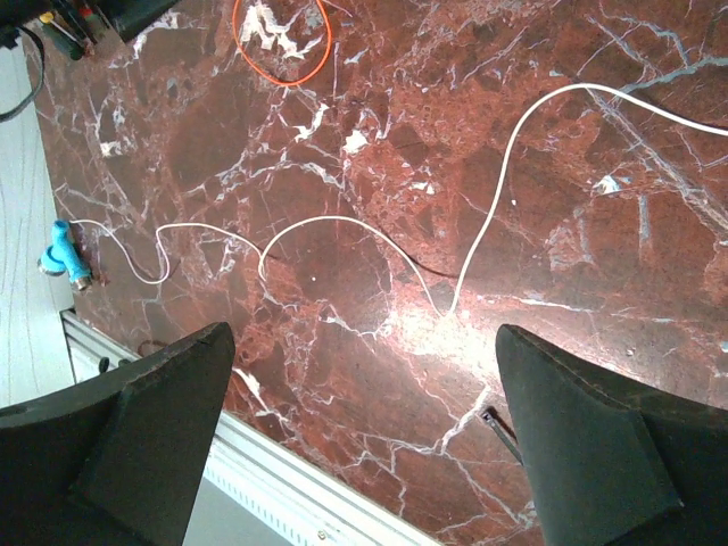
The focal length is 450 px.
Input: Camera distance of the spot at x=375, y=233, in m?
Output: 0.338 m.
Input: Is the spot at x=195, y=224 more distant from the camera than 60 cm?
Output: Nope.
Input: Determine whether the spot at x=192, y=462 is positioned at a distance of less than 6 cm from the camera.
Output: Nope.
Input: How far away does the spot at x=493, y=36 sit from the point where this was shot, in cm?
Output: 25.3 cm.
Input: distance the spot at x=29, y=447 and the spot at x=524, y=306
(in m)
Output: 0.267 m.
